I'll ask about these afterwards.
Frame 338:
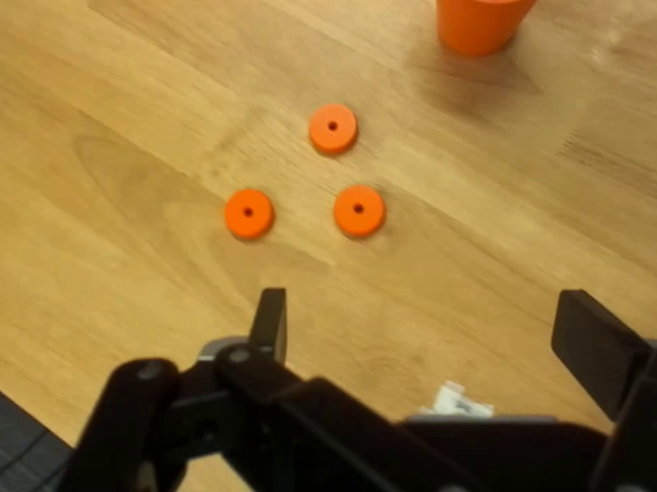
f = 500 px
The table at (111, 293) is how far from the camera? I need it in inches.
Close to 15.3 inches.
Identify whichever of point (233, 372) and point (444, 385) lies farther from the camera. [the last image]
Point (444, 385).
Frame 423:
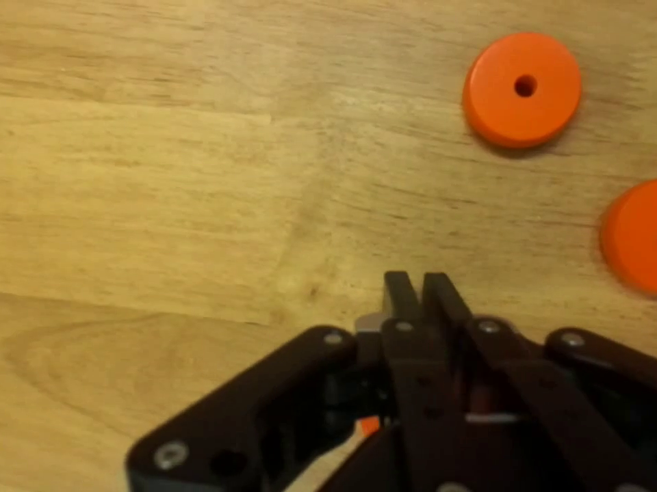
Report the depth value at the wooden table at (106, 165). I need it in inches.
The camera is 7.5 inches from the wooden table at (106, 165).
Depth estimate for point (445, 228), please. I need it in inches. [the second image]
That's 6.9 inches.
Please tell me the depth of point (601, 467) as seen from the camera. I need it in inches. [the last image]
About 2.9 inches from the camera.
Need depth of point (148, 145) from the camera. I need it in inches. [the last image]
Roughly 7.4 inches from the viewpoint.
